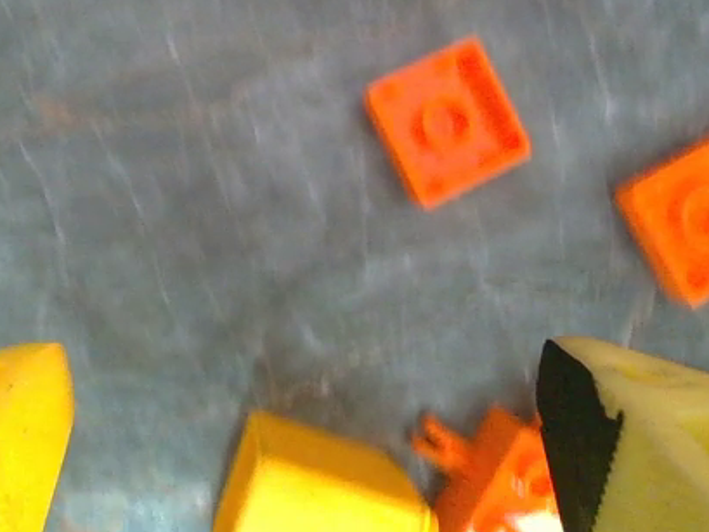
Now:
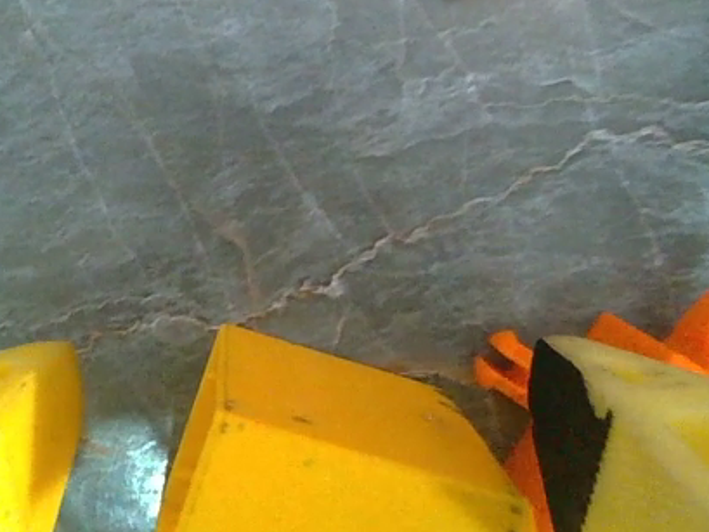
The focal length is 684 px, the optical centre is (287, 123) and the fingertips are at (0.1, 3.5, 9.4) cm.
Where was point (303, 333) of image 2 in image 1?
[304, 418]
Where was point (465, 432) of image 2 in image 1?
[402, 478]
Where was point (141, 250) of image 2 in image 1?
[204, 364]
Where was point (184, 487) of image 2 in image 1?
[235, 506]
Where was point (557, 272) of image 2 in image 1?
[463, 380]
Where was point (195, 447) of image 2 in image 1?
[245, 480]
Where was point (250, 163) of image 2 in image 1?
[272, 309]
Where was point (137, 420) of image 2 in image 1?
[198, 477]
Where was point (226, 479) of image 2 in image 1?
[264, 496]
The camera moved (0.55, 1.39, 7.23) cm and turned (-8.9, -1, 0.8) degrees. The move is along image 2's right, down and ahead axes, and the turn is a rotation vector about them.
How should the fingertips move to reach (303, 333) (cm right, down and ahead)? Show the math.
Match in image 1: (304, 418)
Lens distortion: small, but the shift is too small to rely on once the turn is undone
Estimated depth ≈ 10.7 cm
Right of the camera = (x - centre x) · depth / focal length = (303 - 287) · 10.7 / 684 = 0.3 cm
Down from the camera = (y - centre y) · depth / focal length = (333 - 123) · 10.7 / 684 = 3.3 cm
From the fingertips = (right, down, depth) - fingertips = (0.3, 3.3, 10.7) - (0.1, 3.5, 9.4) = (0.2, -0.2, 1.3) cm
Would the fingertips close on that exact spot? maybe
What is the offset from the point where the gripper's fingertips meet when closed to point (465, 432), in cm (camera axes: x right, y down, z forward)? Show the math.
Match in image 1: (402, 478)
Lens distortion: small
Without the rotation = (402, 478) rotated by (8.9, 1, -0.8) degrees = (411, 352)
Parallax in y = 352 - 432 = -80 px
Pixels from centre = 352 - 123 = 229 px
Depth = (focal length · move down - pixels from centre · move ahead) / parallax = (684 · 1.39 - 229 · 7.23) / (-80) = (950.76 - 1655.67) / (-80) = -704.91 / (-80) = 8.8 cm
Right of the camera = (x - centre x) · depth / focal length = (465 - 287) · 8.8 / 684 = 2.3 cm
Down from the camera = (y - centre y) · depth / focal length = (432 - 123) · 8.8 / 684 = 4.0 cm
From the fingertips = (right, down, depth) - fingertips = (2.3, 4.0, 8.8) - (0.1, 3.5, 9.4) = (2.2, 0.5, -0.6) cm
Would the fingertips close on that exact spot? maybe
